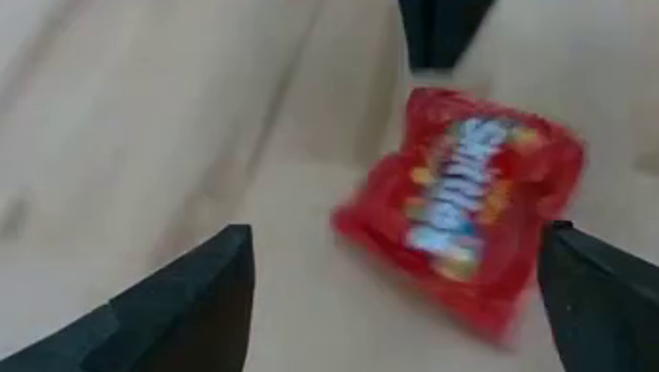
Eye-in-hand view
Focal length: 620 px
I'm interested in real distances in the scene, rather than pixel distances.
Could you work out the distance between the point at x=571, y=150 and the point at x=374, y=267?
It's about 71 mm.

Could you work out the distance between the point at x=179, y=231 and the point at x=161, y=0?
It's about 132 mm.

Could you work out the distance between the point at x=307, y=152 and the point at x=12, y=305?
It's about 109 mm.

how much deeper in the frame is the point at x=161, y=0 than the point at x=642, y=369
That's about 214 mm.

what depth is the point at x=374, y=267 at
Depth: 197 mm.

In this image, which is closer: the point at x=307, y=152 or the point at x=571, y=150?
The point at x=571, y=150, it seems.

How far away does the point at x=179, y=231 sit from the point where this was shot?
Estimated at 214 mm.

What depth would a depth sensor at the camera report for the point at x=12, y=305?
Estimated at 205 mm.

